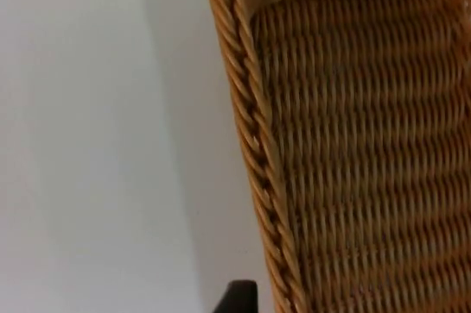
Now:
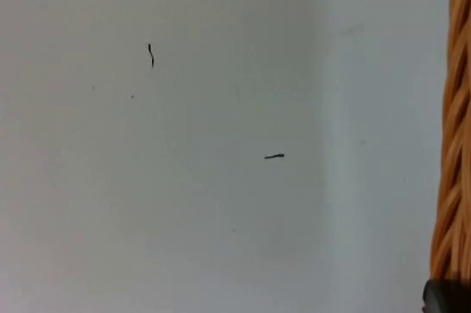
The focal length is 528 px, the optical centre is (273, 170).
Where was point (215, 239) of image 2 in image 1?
out of view
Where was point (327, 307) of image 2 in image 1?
out of view
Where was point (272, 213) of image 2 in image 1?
out of view
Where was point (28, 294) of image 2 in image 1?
out of view
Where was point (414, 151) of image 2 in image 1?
out of view
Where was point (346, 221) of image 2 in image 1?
out of view
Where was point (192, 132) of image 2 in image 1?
out of view
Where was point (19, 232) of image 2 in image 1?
out of view
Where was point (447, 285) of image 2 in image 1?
on the gripper
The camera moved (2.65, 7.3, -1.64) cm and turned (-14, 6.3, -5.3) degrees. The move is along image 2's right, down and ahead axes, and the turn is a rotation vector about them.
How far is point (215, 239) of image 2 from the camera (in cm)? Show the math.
Match in image 1: out of view, so can't triangulate
Depth by eye ≈ 34.9 cm
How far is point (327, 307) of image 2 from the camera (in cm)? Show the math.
Match in image 1: out of view, so can't triangulate
Depth by eye ≈ 38.6 cm
